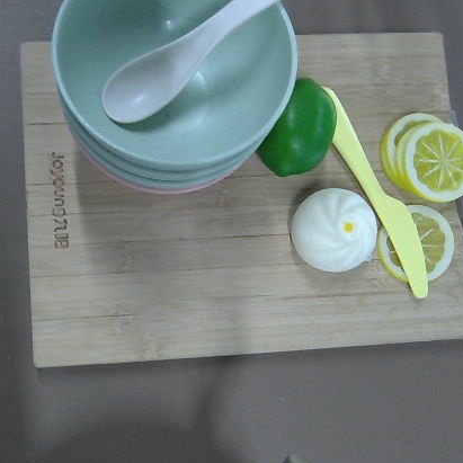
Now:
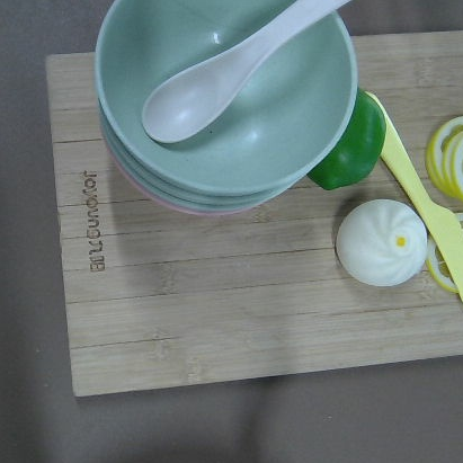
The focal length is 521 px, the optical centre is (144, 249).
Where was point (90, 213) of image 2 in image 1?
[57, 192]
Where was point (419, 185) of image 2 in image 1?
[372, 176]
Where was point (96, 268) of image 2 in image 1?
[60, 245]
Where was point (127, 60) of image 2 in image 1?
[88, 43]
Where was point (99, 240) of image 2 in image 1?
[64, 218]
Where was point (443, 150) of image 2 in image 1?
[396, 144]
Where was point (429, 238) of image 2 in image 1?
[381, 228]
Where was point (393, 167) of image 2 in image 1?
[348, 159]
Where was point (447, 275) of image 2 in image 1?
[398, 264]
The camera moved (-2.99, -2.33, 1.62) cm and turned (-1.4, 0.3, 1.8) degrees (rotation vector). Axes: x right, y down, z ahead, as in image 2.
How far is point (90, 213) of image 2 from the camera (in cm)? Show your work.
In image 1: (57, 192)
Lens distortion: small
Corrected for the turn = (57, 192) rotated by (1.4, -0.3, -1.8) degrees = (52, 182)
Shift in x = 52 − 90 = -38 px
Pixels from centre = 52 − 144 = -92 px
Depth = (focal length × move right − pixels from centre × move ahead) ÷ shift = (521 × (-2.99) − (-92) × 1.62) ÷ (-38) = (-1557.79 − (-149.04)) ÷ (-38) = -1408.75 ÷ (-38) = 37.1 cm
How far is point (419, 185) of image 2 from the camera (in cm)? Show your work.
In image 1: (372, 176)
Lens distortion: small
Corrected for the turn = (372, 176) rotated by (1.4, -0.3, -1.8) degrees = (367, 156)
Shift in x = 367 − 419 = -52 px
Pixels from centre = 367 − 144 = 223 px
Depth = (focal length × move right − pixels from centre × move ahead) ÷ shift = (521 × (-2.99) − 223 × 1.62) ÷ (-52) = (-1557.79 − 361.26) ÷ (-52) = -1919.05 ÷ (-52) = 36.9 cm
